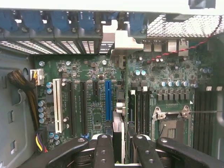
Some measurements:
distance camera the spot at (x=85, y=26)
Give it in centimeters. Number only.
11.3
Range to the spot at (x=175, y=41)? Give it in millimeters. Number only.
217
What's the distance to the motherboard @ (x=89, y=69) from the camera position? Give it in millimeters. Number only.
232
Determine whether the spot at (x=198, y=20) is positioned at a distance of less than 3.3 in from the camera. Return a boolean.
False
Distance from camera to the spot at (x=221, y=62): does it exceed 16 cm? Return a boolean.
True
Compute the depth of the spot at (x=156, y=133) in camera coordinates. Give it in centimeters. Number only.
25.2
